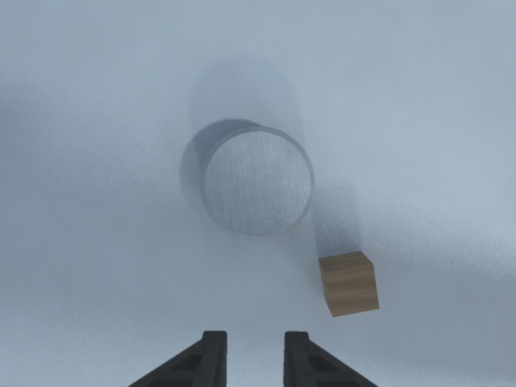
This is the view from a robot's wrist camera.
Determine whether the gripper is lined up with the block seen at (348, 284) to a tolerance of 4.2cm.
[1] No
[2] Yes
1
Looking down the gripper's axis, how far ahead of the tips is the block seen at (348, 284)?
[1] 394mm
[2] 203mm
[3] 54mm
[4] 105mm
2
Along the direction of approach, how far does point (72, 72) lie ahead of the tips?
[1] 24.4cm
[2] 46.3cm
1
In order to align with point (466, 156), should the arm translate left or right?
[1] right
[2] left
1
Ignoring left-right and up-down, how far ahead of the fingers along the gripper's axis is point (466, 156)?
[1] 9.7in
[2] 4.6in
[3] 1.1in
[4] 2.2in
1
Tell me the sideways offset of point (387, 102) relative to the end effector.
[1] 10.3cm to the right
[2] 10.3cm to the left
1
